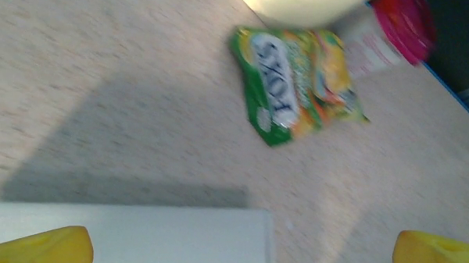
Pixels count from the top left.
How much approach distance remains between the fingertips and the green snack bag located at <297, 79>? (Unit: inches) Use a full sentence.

Moving straight along its axis, the tool tip reaches the level of the green snack bag located at <297, 79> after 9.7 inches.

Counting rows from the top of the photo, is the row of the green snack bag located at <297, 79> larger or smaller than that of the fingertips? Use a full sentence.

The row number is smaller for the green snack bag located at <297, 79>.

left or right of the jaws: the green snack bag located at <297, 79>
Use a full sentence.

Horizontally, the green snack bag located at <297, 79> is offset from the gripper to the right.

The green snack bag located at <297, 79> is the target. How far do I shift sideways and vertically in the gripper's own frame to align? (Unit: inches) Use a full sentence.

The sideways and vertical offset from the gripper's axis to the green snack bag located at <297, 79> is 2.3 inches to the right and 0.9 inches down.

